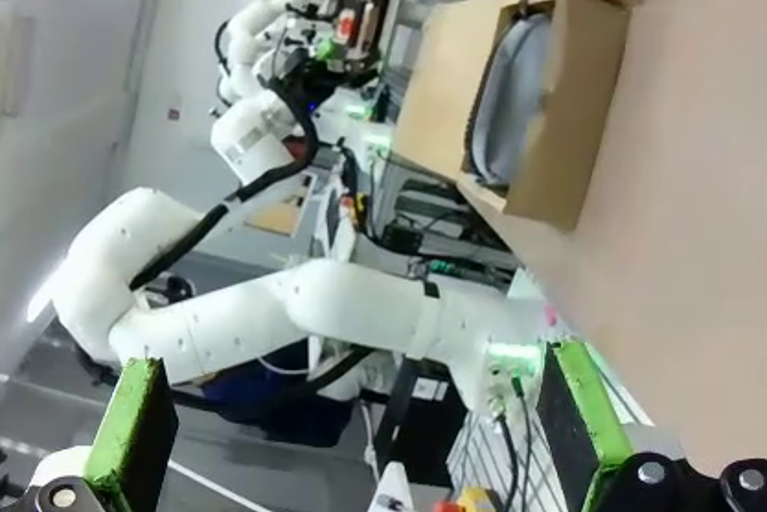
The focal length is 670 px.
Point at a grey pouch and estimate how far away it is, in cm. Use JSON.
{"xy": [512, 87], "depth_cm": 72.3}
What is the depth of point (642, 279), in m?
0.53
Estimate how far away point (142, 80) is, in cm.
515.8
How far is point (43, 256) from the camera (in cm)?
418.9
